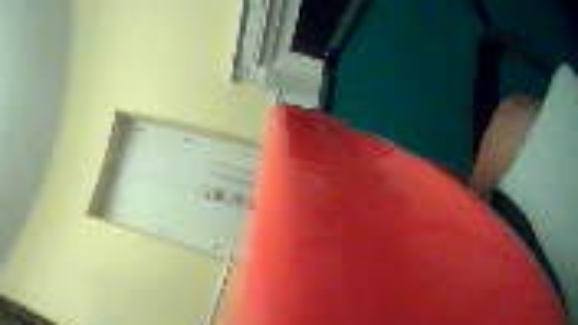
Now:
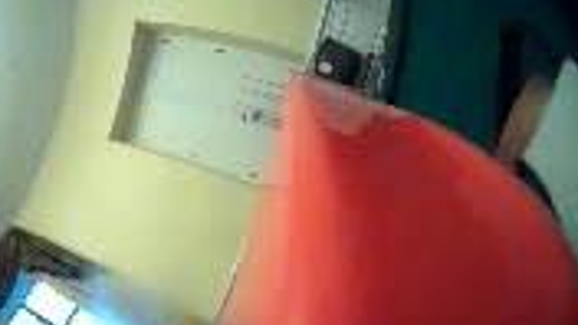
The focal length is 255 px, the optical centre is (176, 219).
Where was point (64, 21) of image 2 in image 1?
[53, 102]
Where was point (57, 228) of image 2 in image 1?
[32, 295]
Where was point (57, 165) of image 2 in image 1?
[35, 235]
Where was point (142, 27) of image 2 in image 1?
[121, 115]
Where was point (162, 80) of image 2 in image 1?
[136, 163]
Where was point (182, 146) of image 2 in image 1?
[153, 222]
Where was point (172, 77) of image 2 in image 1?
[145, 161]
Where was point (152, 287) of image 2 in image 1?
out of view
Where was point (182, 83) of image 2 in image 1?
[153, 167]
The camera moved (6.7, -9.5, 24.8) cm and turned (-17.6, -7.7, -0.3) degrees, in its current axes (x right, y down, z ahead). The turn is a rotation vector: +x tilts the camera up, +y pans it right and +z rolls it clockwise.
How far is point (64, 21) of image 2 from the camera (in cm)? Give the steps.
In image 1: (53, 102)
Lens distortion: too large to triangulate
Estimated depth ≈ 245.2 cm
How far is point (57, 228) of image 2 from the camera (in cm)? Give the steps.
In image 1: (32, 295)
Lens distortion: too large to triangulate
Estimated depth ≈ 297.8 cm
